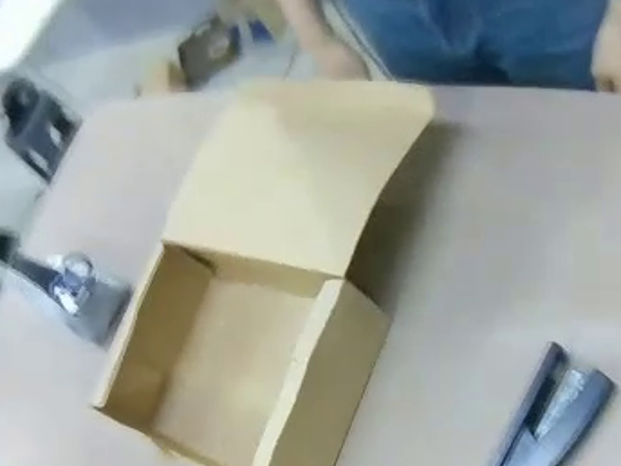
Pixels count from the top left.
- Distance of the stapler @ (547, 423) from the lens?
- ~0.417 meters
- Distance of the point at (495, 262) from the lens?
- ~0.527 meters
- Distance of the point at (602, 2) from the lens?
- ~0.608 meters
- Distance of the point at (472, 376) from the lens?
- ~0.492 meters
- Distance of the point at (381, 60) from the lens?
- ~0.807 meters
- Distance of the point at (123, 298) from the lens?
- ~0.787 meters
